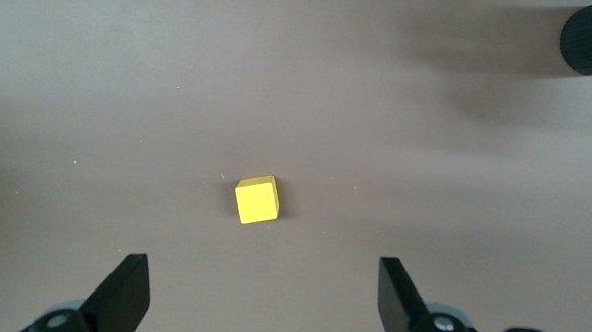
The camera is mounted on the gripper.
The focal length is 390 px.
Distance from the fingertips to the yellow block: 35.8 cm.
